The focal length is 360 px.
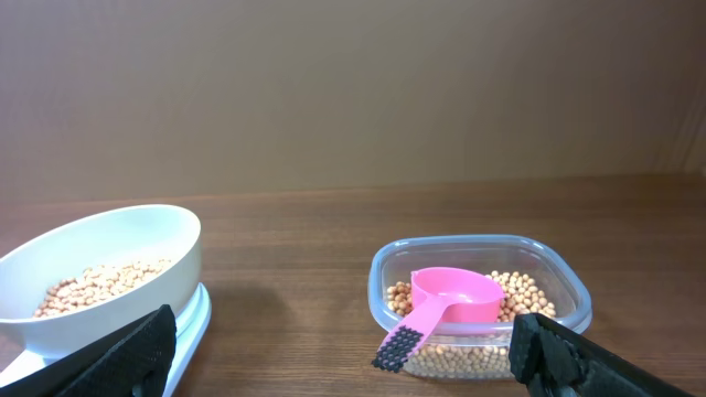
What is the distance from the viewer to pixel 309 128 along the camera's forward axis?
592 millimetres

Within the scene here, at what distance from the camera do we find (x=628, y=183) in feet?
1.884

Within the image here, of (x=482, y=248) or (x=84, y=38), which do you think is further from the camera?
(x=84, y=38)

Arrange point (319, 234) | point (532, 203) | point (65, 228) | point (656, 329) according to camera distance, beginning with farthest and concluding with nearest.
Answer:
point (532, 203), point (319, 234), point (65, 228), point (656, 329)

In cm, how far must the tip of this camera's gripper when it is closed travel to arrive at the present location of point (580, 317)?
21.7

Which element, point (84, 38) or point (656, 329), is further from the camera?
point (84, 38)

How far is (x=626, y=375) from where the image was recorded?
62 mm

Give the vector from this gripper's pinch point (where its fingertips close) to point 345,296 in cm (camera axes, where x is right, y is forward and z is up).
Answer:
(-0.4, 28.7, -7.0)

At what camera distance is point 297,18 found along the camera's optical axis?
1.700 ft

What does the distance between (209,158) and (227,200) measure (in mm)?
80

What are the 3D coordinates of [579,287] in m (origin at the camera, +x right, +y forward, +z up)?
(0.170, 0.262, -0.066)

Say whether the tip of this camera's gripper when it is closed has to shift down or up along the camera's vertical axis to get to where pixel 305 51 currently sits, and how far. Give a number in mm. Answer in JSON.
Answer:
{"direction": "up", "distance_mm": 257}

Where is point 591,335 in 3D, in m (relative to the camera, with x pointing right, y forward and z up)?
(0.214, 0.312, -0.122)

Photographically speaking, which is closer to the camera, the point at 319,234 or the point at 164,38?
the point at 319,234

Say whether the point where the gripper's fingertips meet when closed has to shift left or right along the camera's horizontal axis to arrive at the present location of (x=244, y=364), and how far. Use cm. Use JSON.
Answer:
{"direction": "left", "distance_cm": 9.2}

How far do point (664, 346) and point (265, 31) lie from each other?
1.922 feet

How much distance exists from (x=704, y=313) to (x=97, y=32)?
821mm

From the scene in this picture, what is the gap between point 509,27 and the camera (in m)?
0.512

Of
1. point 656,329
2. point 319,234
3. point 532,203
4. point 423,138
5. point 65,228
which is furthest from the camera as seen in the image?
point 423,138

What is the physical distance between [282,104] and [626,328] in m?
0.514

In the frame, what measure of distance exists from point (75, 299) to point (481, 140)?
56.8 centimetres

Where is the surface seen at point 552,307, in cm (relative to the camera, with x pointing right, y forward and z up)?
(16.4, 28.7, -8.8)

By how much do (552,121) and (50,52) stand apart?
2.630 feet

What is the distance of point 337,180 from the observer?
0.633m

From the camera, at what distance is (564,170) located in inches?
23.89

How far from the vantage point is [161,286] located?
27.2 centimetres

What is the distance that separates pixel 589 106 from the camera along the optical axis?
21.92 inches
